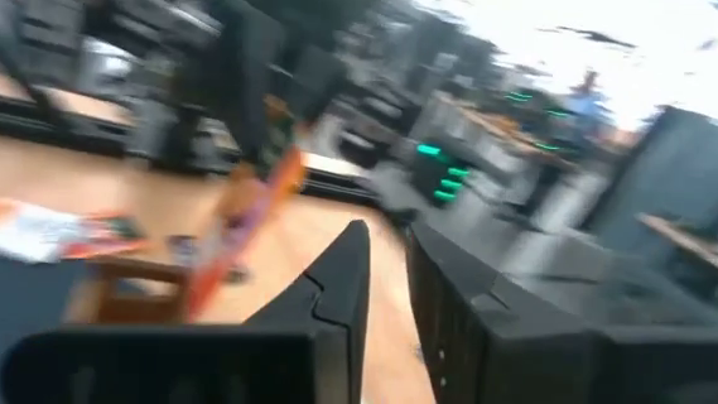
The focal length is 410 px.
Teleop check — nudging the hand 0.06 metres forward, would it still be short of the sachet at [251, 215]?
No
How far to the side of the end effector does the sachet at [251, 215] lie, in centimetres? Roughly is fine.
4 centimetres to the left
